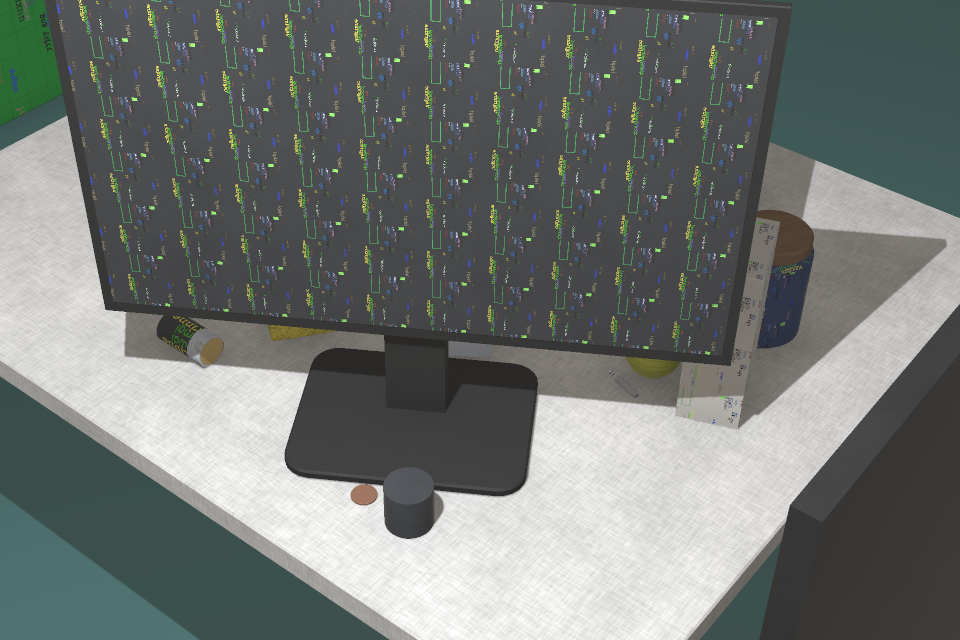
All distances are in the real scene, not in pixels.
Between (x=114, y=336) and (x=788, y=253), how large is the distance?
2.177 ft

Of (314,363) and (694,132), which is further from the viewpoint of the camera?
(314,363)

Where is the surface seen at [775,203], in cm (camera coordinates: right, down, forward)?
(33.3, -13.1, 163.1)

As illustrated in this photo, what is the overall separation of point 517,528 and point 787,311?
1.182 ft

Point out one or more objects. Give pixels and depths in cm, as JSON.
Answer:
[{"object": "cylinder", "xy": [408, 502], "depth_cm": 121.7}, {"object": "plug", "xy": [624, 384], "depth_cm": 138.7}]

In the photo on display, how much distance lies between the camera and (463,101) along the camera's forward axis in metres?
1.12

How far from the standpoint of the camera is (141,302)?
1.29 metres

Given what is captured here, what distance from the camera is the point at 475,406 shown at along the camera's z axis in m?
1.36

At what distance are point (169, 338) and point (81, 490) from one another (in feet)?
2.65

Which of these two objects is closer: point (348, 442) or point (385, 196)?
point (385, 196)

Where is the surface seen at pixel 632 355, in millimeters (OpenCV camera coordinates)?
(133, 31, 1264)

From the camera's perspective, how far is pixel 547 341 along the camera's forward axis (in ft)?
4.15

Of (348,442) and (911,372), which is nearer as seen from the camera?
(911,372)

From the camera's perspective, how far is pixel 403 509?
1220 mm

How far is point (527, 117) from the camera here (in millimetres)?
1119

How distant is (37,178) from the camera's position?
1645 millimetres

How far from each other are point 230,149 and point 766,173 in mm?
735

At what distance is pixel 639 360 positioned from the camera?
1.37 meters
